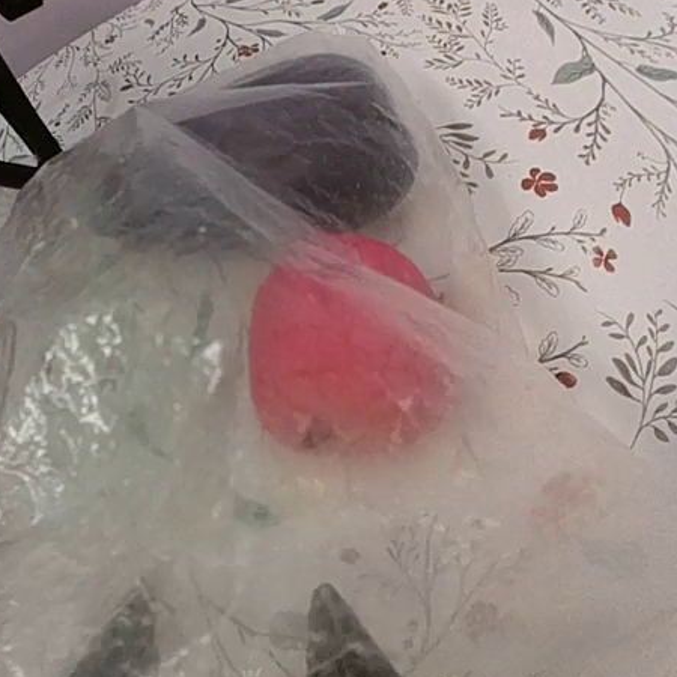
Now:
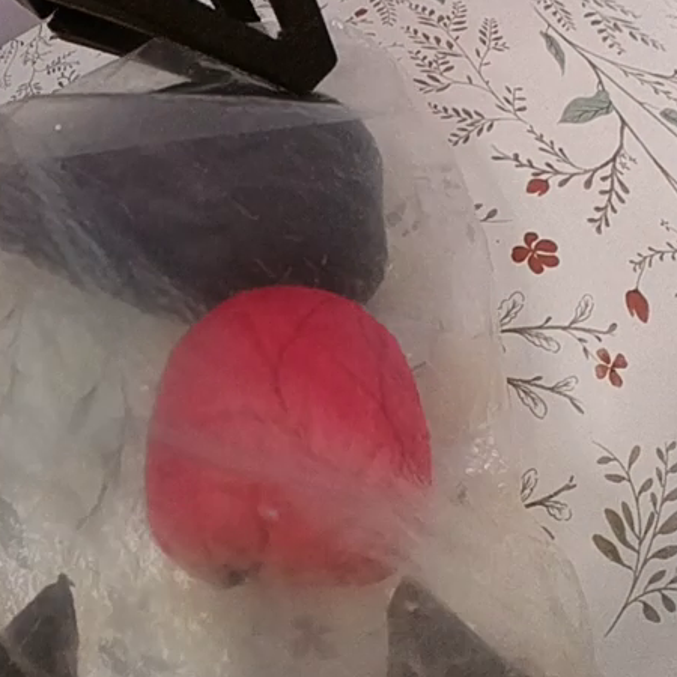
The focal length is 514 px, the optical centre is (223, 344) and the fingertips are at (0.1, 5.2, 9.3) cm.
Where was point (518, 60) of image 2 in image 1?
[516, 37]
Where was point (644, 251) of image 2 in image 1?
[624, 176]
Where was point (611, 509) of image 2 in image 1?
[617, 358]
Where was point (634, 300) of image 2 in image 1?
[618, 210]
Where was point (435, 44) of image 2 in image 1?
[447, 28]
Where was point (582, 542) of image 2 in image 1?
[599, 382]
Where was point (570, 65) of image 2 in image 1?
[559, 37]
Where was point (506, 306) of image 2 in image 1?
[520, 221]
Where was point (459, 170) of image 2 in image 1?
[476, 126]
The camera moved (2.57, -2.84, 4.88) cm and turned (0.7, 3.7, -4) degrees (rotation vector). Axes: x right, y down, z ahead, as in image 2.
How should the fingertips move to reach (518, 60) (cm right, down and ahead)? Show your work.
Match in image 1: (516, 37)
Lens distortion: too large to triangulate
Estimated depth ≈ 18.9 cm
Right of the camera ≈ 13.9 cm
Down from the camera ≈ -13.4 cm
From the fingertips = (right, down, depth) − fingertips = (13.9, -13.4, 18.9) − (0.1, 5.2, 9.3) = (13.8, -18.6, 9.6) cm
Is that point where the fingertips would close? no
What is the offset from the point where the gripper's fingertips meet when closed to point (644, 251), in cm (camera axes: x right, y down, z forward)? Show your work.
Match in image 1: (624, 176)
Lens distortion: too large to triangulate
Estimated depth ≈ 13.3 cm
Right of the camera ≈ 14.4 cm
Down from the camera ≈ -3.2 cm
From the fingertips = (right, down, depth) − fingertips = (14.4, -3.2, 13.3) − (0.1, 5.2, 9.3) = (14.3, -8.4, 4.0) cm
Is that point where the fingertips would close? no
